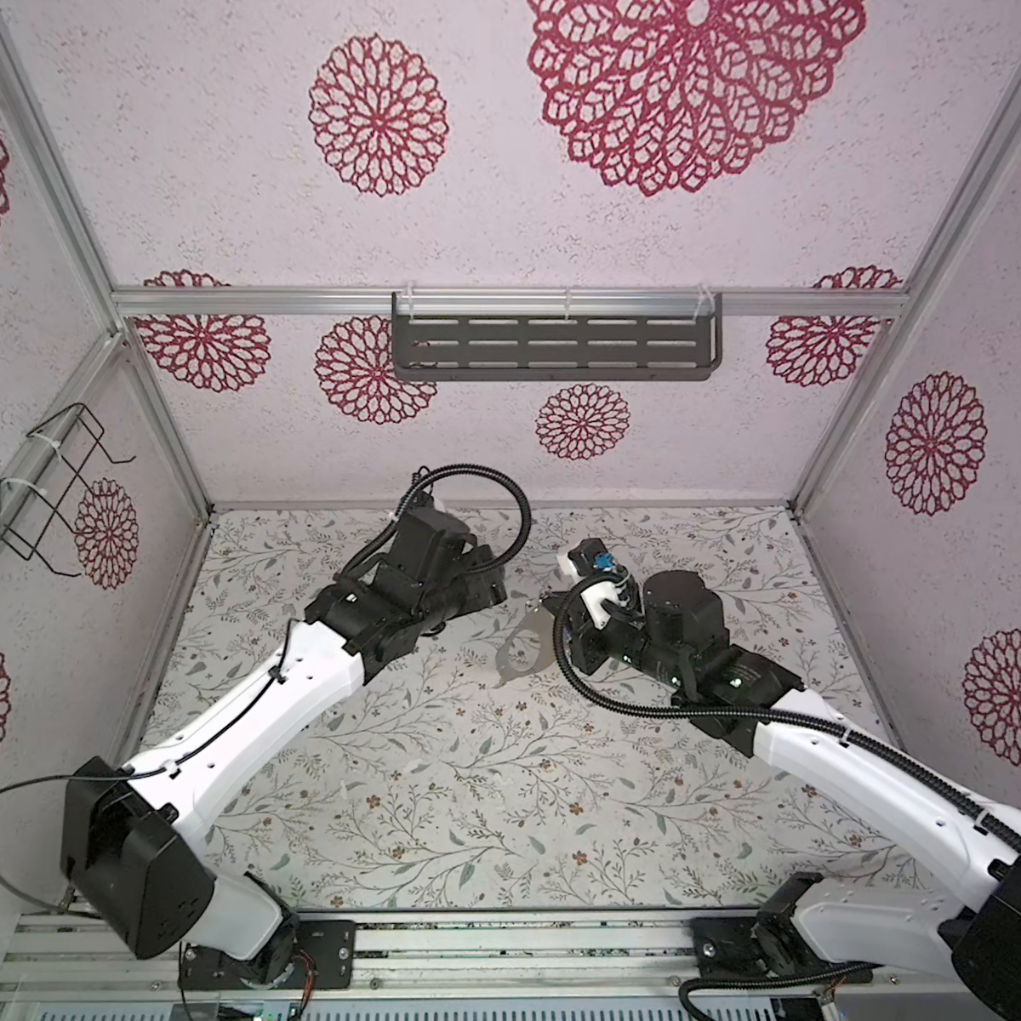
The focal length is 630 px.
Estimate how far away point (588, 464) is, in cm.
122.5
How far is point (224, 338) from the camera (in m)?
1.009
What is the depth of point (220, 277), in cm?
92.7
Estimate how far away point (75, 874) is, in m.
0.447
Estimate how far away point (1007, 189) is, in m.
0.802
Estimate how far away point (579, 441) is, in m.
1.188
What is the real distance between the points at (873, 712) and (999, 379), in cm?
49.4
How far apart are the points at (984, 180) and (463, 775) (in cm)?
103.9
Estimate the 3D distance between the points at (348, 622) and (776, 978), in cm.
65.3
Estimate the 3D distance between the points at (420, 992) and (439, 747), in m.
0.299
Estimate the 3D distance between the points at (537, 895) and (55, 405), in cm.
89.8
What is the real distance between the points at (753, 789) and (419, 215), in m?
0.922
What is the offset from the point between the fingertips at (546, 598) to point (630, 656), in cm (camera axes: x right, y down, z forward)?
7.3, 5.4, -11.3
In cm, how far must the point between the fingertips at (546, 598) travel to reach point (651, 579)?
18.6
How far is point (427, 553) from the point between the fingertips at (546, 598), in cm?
24.0
